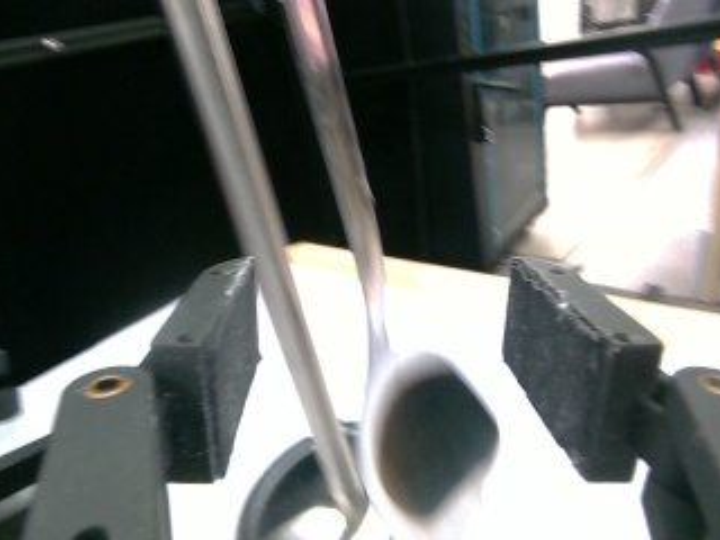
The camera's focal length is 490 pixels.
(1) The point at (x=466, y=183) — depth? Use feet. Format: JSON
Solution: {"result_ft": 5.2}
(2) What distance separates the point at (x=500, y=165) from the camera? Use feet. Format: JSON
Solution: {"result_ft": 5.9}
(3) Taking the point at (x=237, y=507) as the closer one, how much farther is the point at (x=460, y=322)? Use feet. Format: JSON
Solution: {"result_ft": 0.4}
(4) The point at (x=433, y=250) is less than 2.9 feet from camera, true? Format: JSON
Solution: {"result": false}
(5) I need to know which is nearer the camera, the point at (x=455, y=185) or the point at (x=518, y=217). Format: JSON
Solution: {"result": "point at (x=455, y=185)"}
